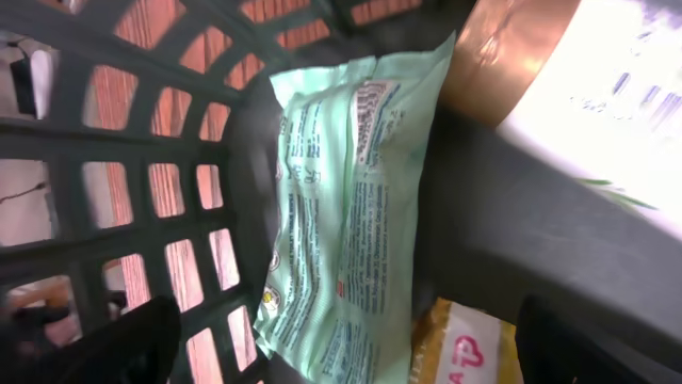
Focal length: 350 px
Query: Am I right that the mint-green packet located at (341,203) is closer to the camera than point (60,230), or not? Return a boolean.
Result: False
Query: Estimate the distance that separates the yellow packet located at (464,347) and the mint-green packet located at (341,203). Measure in cm.
Result: 6.2
Query: Say the depth of the yellow packet located at (464,347). Measure in cm.
Result: 11.0
Query: Work out how far point (360,203) is from the camera's viewpoint. Measure in cm.
Result: 11.3
Query: Tell me the distance between the camera and point (217,242). Measure in cm.
Result: 15.1
Query: How far apart, point to point, are point (610,296) and point (217,242)? Measure in cm.
Result: 16.2
Query: How far back from the lens is point (610,296)? Measure in cm.
Result: 13.5
